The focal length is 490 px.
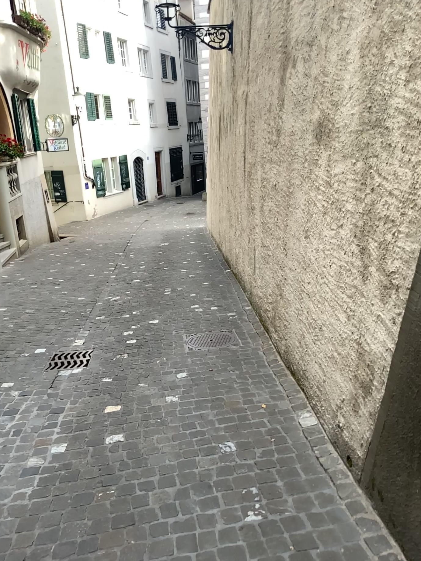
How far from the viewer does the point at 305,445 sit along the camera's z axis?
8.61ft

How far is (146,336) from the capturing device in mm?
4903

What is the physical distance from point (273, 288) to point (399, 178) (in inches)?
93.4

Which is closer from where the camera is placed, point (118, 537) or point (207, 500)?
point (118, 537)

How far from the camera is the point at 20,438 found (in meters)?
3.01

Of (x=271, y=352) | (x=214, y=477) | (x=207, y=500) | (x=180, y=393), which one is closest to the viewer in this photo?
(x=207, y=500)

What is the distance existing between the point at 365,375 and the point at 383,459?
342mm

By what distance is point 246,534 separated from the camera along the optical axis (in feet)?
6.65

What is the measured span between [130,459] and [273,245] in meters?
2.08

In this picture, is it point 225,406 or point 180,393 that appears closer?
point 225,406

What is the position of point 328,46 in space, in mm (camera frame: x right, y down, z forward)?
(615, -1218, 2512)

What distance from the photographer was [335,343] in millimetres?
2476

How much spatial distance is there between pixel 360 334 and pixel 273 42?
2.73 metres

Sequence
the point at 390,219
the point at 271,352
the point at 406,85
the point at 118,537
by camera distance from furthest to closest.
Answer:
the point at 271,352 > the point at 118,537 > the point at 390,219 > the point at 406,85

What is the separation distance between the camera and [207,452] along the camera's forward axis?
267 cm

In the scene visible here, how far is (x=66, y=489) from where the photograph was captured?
8.05 feet

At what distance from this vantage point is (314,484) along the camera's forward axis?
229 centimetres

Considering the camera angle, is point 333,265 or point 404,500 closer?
point 404,500

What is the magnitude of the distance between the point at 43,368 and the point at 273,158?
2648 mm

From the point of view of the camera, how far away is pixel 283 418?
298 cm

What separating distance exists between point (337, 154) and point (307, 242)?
0.68m

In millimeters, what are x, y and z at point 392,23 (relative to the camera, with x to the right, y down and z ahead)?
(672, -947, 1779)

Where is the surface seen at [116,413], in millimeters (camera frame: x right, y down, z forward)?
(-628, 891, 3257)
